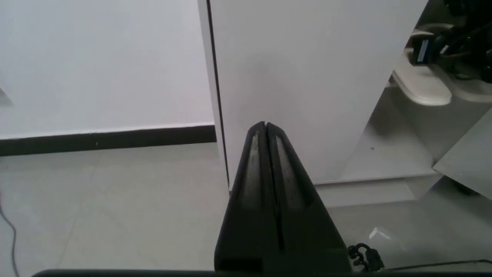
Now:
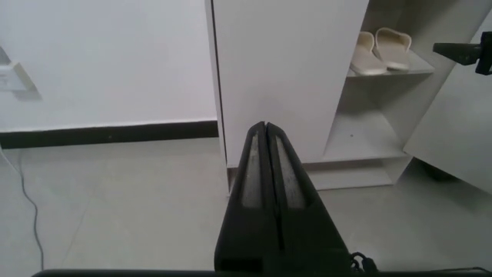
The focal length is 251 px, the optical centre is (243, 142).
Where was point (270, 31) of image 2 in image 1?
[288, 41]
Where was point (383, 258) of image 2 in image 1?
out of view
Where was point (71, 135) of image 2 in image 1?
[53, 142]
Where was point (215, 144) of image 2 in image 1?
[214, 150]
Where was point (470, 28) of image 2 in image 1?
out of view
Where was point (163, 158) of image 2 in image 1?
[157, 169]
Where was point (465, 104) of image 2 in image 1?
out of view
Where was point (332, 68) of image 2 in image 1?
[366, 86]
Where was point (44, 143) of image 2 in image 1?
[23, 151]
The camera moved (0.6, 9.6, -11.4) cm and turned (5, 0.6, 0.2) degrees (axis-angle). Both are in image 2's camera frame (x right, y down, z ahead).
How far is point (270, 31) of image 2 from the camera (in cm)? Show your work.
Match in image 1: (288, 41)
Lens distortion: small
With the camera's turn undone = (288, 41) rotated by (-5, -0.6, -0.2) degrees = (284, 66)
Shift in y = 66 - 31 = 35 px
Pixels from centre = 66 - 142 = -76 px
Depth = (focal length * move down - pixels from centre * move ahead) / shift = (251 * 9.6 - (-76) * (-11.4)) / 35 = (2409.6 - 866.4) / 35 = 1543.2 / 35 = 44.1 cm
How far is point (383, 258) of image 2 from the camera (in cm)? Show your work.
Match in image 1: out of view, so can't triangulate
Depth by eye ~ 66.9 cm
